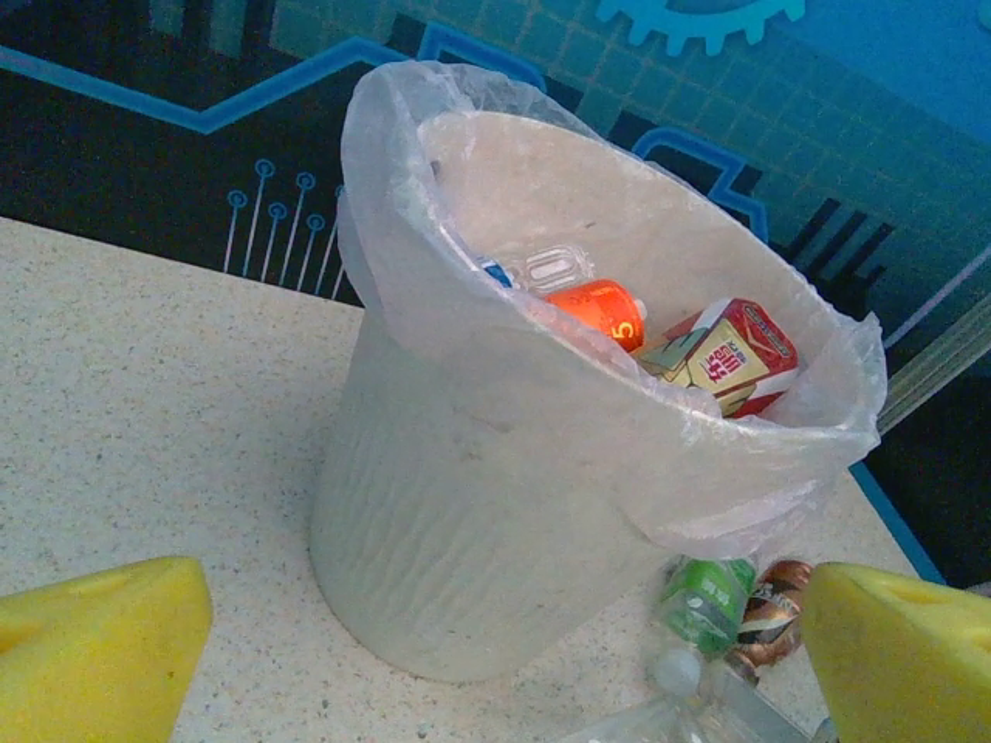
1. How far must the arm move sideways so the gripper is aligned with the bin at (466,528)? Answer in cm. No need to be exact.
left by 2
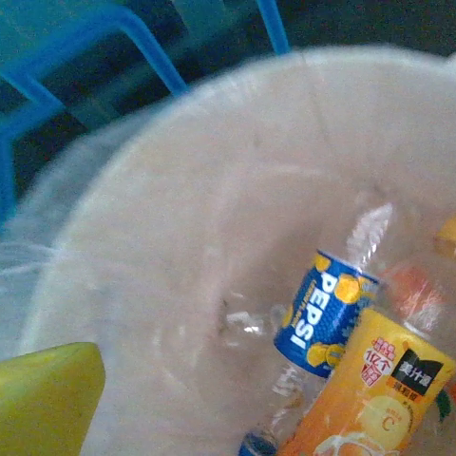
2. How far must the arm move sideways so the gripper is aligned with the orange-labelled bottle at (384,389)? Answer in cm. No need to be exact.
right by 6
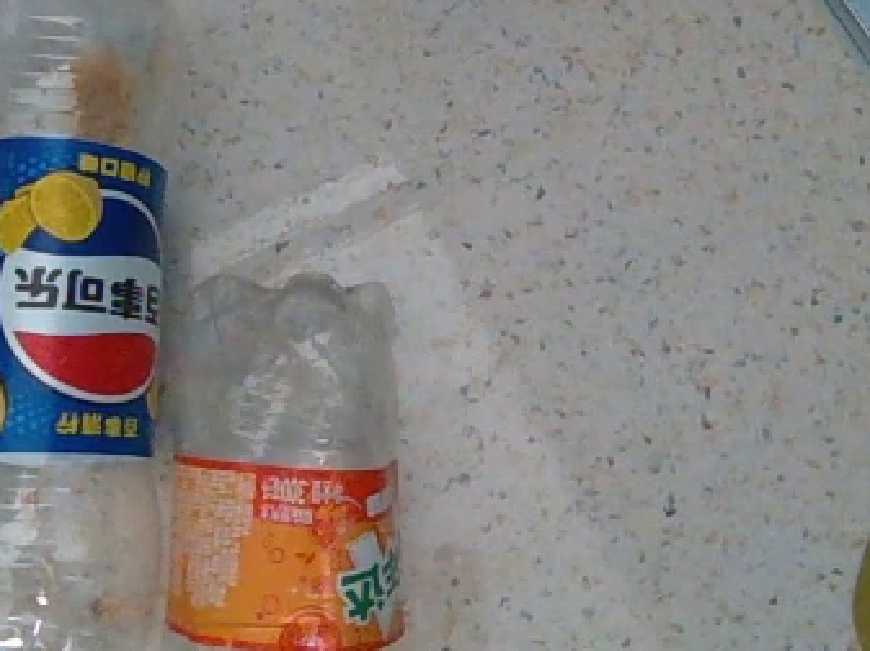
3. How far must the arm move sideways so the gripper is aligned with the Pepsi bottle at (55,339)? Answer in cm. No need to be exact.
left by 7
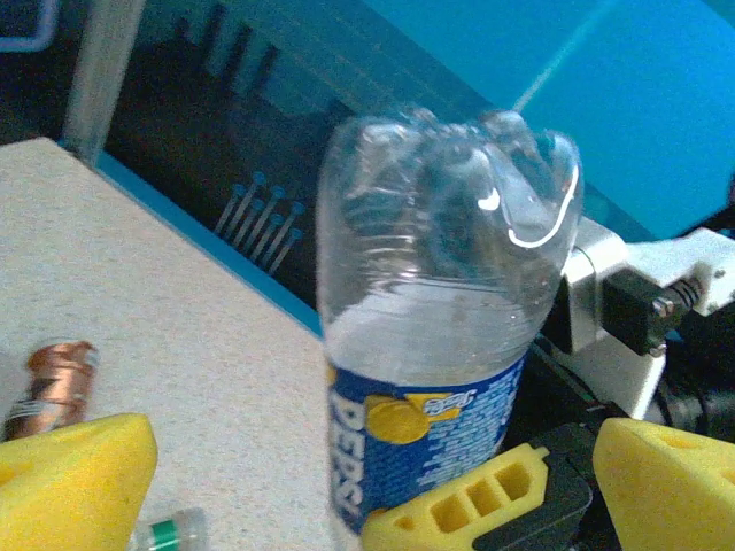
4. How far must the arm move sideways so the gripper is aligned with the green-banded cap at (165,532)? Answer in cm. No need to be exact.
left by 17
